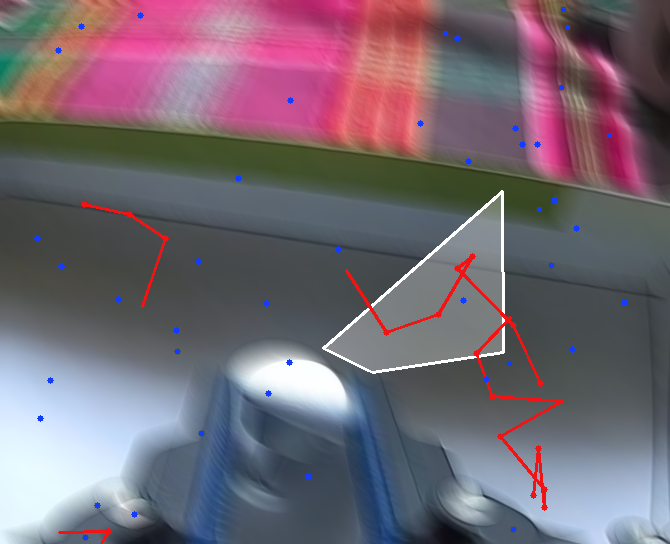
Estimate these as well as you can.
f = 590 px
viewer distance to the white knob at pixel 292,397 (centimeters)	10.7
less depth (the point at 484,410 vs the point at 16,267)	point at 484,410
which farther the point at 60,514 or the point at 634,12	point at 634,12
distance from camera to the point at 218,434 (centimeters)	9.6
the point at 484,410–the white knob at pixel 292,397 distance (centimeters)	4.8
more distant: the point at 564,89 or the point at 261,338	point at 564,89
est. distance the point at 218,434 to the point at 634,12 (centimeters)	18.0
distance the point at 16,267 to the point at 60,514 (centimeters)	7.3
